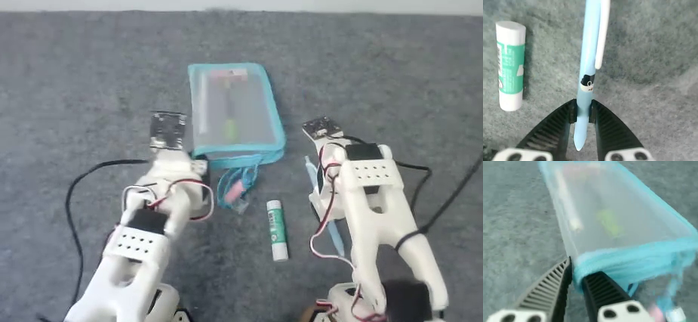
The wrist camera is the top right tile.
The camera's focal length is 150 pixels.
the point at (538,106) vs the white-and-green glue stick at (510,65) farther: the point at (538,106)
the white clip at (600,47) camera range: 10.2 centimetres
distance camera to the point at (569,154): 20.6 centimetres
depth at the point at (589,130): 18.5 centimetres
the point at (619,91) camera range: 15.5 centimetres
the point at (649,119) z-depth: 17.1 centimetres
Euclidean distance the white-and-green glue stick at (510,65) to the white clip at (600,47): 8.2 centimetres
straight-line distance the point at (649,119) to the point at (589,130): 7.0 centimetres
